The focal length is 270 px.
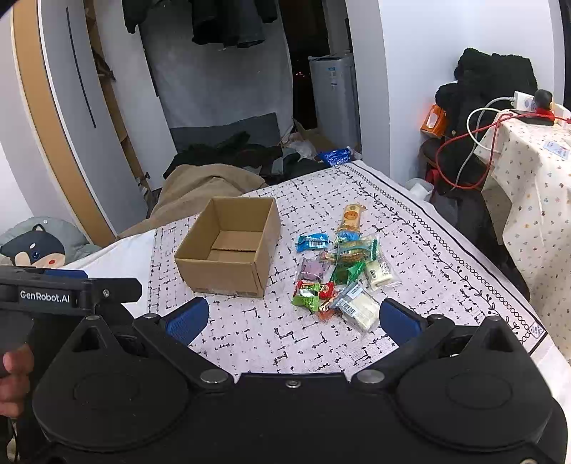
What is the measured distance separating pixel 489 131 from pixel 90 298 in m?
0.636

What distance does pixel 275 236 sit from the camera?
0.532 metres

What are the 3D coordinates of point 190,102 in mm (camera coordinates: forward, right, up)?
(1705, -774, 987)

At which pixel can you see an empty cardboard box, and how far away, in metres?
(228, 250), 0.558 metres

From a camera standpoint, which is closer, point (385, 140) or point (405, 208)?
point (405, 208)

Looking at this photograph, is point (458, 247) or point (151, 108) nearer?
point (458, 247)

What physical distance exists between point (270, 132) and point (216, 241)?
1646 millimetres

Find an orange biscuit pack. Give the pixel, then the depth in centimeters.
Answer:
[351, 216], 55.6 centimeters

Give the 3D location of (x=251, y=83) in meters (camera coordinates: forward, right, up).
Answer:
(1.788, -0.322, 1.157)

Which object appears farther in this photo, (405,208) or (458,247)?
(405,208)

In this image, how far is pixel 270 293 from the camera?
18.37 inches

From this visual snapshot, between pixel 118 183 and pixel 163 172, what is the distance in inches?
25.77

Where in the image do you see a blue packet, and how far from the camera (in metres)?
(312, 242), 0.521 metres

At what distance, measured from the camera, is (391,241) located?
507 millimetres

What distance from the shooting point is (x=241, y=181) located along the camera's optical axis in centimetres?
109.4

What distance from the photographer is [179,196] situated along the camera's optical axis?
99.4 cm

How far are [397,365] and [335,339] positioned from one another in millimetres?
336

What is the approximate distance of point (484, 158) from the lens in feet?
1.390

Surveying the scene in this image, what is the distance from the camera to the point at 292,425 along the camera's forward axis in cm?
4.2

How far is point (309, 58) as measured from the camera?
4.981 feet
